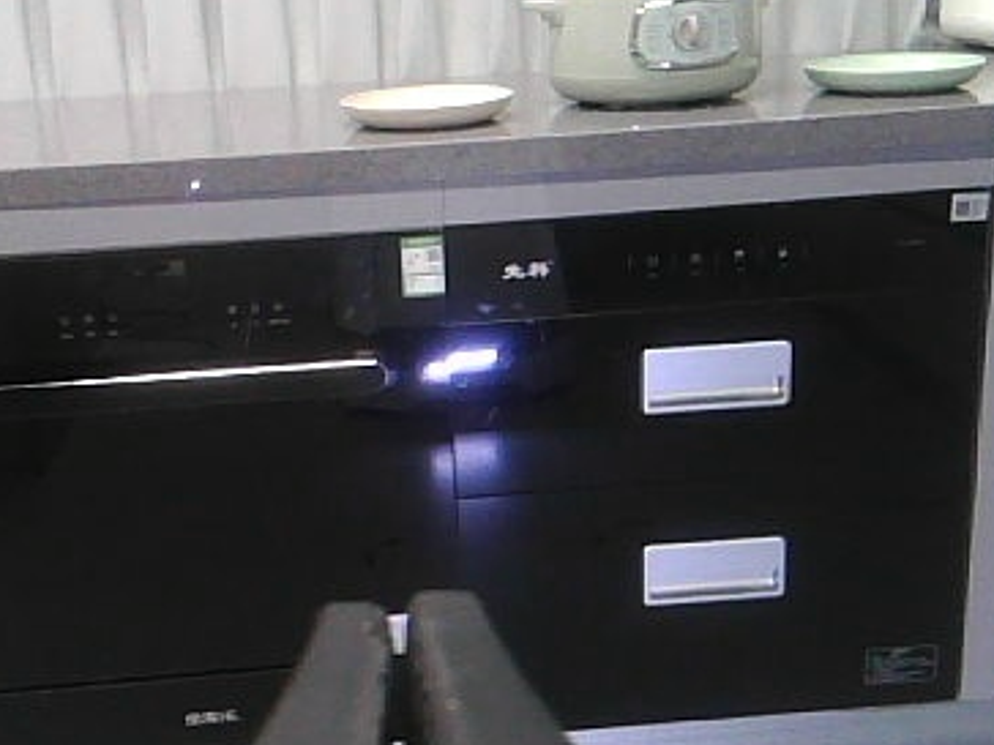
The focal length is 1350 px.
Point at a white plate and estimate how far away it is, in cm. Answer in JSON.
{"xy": [427, 105], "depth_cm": 156.0}
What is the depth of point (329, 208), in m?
1.40
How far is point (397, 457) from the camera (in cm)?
148.2
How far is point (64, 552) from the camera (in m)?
1.49
